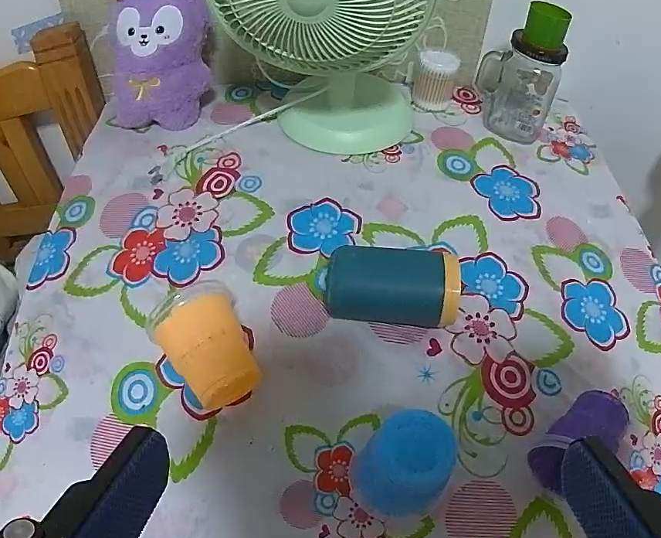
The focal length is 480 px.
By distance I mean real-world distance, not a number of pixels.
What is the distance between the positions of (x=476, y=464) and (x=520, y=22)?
59.3 cm

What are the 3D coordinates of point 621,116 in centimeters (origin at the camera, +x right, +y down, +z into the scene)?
(51.6, -28.3, 70.6)

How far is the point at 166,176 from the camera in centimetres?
53.6

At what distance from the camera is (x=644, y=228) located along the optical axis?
94.3cm

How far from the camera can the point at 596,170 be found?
1.849ft

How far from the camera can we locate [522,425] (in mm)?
360

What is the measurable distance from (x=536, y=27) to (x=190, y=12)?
412 mm

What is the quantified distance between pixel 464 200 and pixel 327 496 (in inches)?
13.66

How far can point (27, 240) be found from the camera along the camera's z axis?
2.639 feet

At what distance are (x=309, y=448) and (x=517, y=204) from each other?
1.171 ft

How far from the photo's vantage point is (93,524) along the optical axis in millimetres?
74

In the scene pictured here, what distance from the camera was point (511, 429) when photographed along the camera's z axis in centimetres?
35.8

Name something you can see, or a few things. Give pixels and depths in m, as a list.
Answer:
- cotton swab jar (436, 80): 0.582 m
- blue cup (407, 471): 0.266 m
- purple plush rabbit (161, 46): 0.508 m
- orange cup (205, 348): 0.341 m
- purple cup (596, 414): 0.306 m

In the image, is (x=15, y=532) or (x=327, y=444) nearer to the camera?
(x=15, y=532)

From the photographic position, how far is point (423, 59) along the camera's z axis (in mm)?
577

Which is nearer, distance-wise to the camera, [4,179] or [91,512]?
[91,512]

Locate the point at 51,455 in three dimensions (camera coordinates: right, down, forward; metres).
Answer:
(-0.245, 0.156, 0.336)

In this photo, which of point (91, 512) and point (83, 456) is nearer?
point (91, 512)
